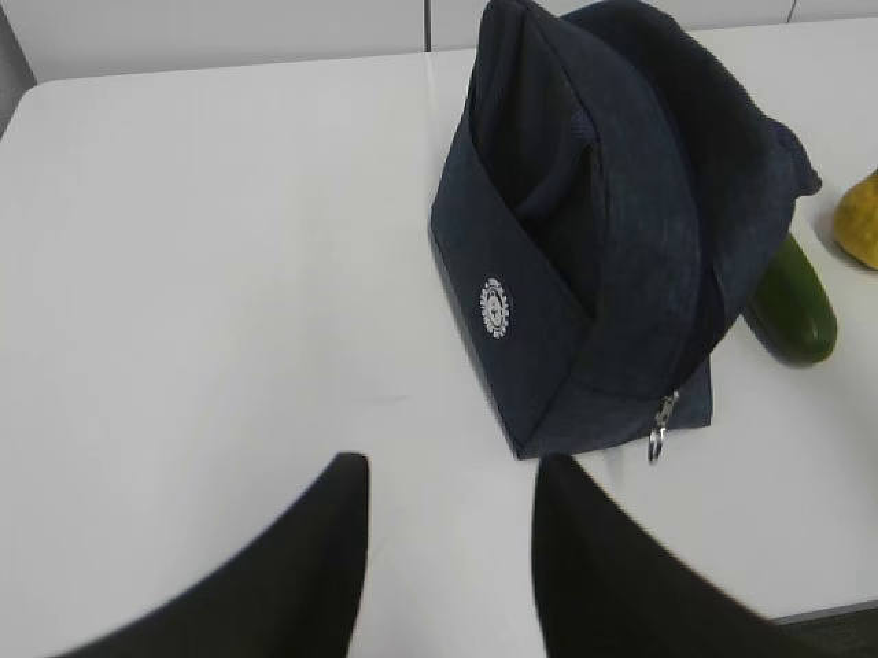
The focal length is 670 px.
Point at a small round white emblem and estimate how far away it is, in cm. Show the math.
Pixel: (497, 306)
Edge pixels: (494, 278), (494, 337)
Apparent span = 337 - 278 = 59 px
Real span ≈ 3.5 cm
Depth = focal length · real span / apparent span = 670 · 3.5 / 59 = 39.7 cm
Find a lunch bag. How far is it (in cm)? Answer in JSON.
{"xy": [604, 246], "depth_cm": 26.5}
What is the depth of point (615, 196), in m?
0.264
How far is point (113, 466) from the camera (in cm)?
38.2
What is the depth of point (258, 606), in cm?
7.0
